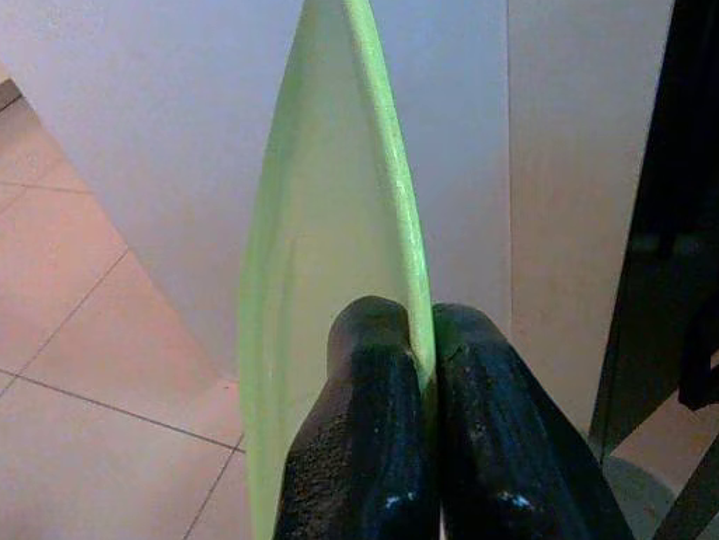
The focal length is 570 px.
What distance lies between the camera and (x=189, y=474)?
3.063ft

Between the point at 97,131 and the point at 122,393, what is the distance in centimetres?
58.7

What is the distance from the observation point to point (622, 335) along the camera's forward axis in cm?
56.3

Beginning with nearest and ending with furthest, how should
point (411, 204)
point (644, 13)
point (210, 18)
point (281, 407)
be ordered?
1. point (411, 204)
2. point (281, 407)
3. point (644, 13)
4. point (210, 18)

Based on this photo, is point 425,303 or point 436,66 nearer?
point 425,303

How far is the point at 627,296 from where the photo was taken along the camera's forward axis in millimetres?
513

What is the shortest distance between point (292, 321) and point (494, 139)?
0.297 m

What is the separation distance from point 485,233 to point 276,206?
34.5cm

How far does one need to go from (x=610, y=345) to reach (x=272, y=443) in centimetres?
44.4

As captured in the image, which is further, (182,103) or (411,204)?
(182,103)

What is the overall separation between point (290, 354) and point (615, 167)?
31.3 centimetres

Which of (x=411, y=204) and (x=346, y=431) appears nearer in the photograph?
(x=346, y=431)

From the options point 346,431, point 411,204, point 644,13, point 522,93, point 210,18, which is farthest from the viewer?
point 210,18

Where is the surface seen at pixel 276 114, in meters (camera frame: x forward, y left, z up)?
(0.207, 0.030, 0.056)

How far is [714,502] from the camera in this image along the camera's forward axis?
47.1 cm

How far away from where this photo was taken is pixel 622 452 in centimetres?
81.1

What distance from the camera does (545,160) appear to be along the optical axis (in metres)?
0.438

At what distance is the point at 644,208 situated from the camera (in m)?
0.435

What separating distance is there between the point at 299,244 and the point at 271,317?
1.73 inches

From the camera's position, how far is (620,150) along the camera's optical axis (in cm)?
40.4

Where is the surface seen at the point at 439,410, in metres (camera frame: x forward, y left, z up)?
(0.075, -0.011, -0.019)

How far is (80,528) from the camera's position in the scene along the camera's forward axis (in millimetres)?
909

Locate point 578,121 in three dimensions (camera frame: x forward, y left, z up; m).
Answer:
(0.401, -0.155, 0.105)
